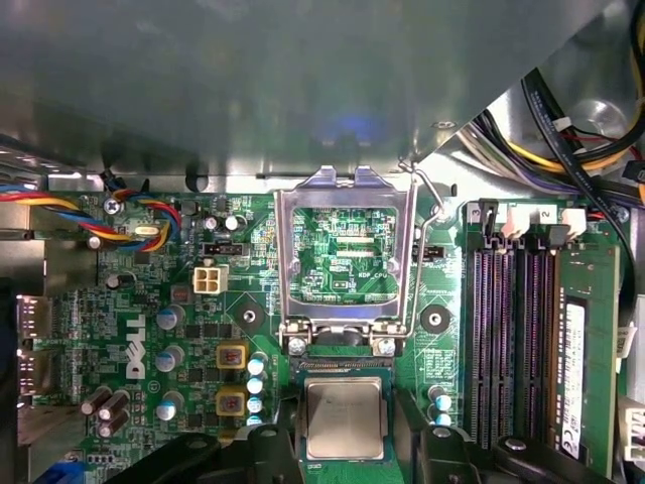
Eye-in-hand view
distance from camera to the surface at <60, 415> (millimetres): 150
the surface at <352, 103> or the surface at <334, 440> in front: surface at <352, 103>
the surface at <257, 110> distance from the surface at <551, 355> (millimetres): 142
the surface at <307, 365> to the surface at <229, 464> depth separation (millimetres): 63
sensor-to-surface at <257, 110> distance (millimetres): 85
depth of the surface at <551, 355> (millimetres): 152
